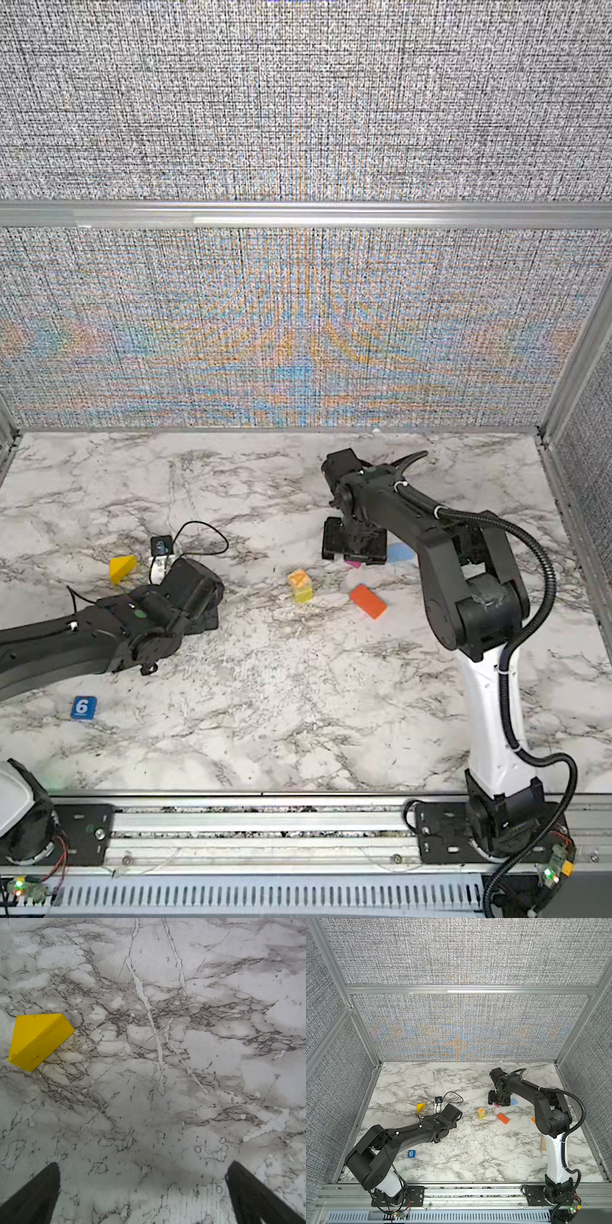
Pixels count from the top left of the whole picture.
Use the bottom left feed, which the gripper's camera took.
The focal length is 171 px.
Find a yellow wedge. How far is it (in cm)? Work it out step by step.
Position in the image: (38, 1039)
Edges: (8, 1059), (56, 1013)
Size in the image = √((56 - 8)² + (1059 - 1013)²) = 66 px
Actual size ≈ 5.4 cm
Depth = focal length × actual size / size in the image = 171 × 5.4 / 66 = 14.0 cm
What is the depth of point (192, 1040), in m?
0.170
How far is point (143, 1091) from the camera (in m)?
0.159
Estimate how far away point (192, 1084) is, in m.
0.158
